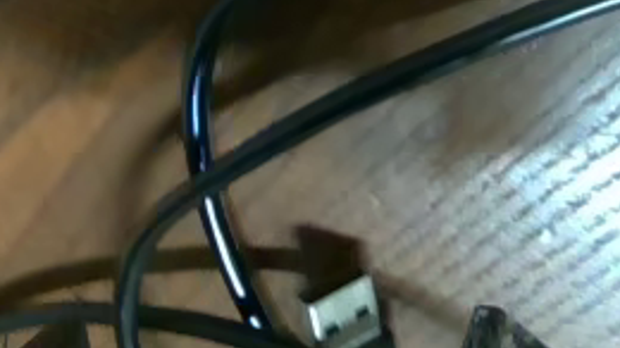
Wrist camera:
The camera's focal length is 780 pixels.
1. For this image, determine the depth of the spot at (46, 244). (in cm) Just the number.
14.4
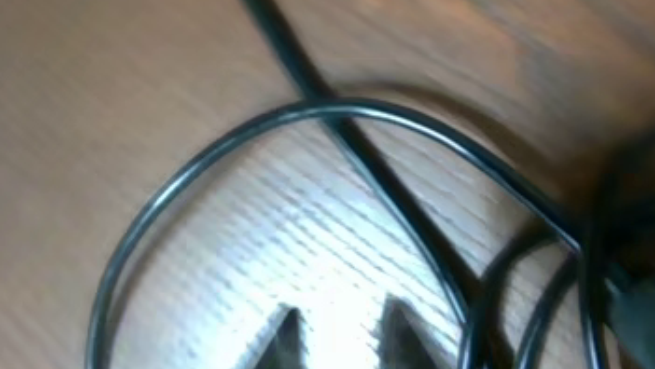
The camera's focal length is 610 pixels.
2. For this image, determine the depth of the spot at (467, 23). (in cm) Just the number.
13.5
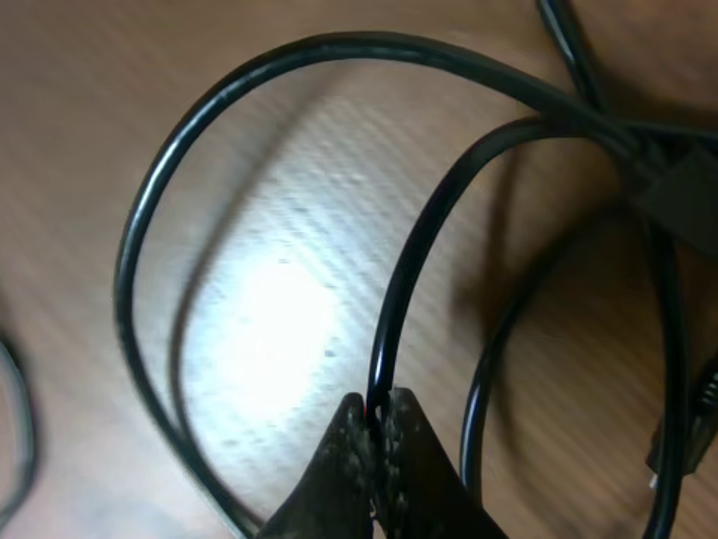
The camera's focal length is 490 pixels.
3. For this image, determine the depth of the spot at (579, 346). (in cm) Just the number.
11.6
